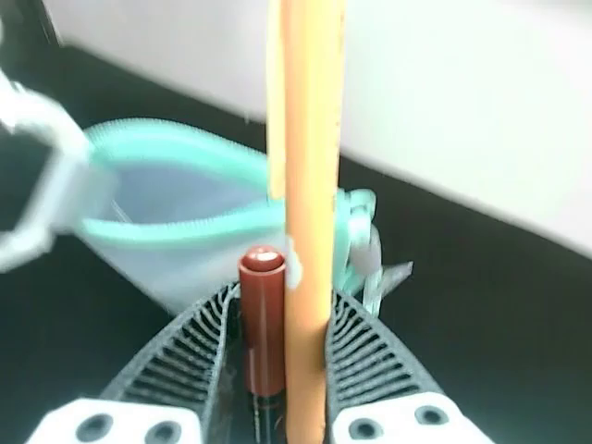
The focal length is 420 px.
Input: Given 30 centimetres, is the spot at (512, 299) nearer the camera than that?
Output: No.
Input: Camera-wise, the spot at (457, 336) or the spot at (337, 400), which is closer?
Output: The spot at (337, 400).
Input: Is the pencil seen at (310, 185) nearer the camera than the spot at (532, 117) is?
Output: Yes.
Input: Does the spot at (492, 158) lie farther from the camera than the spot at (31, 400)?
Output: Yes.
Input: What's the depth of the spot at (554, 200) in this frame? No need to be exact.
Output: 39 centimetres.
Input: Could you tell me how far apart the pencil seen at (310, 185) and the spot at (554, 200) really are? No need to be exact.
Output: 37 centimetres.
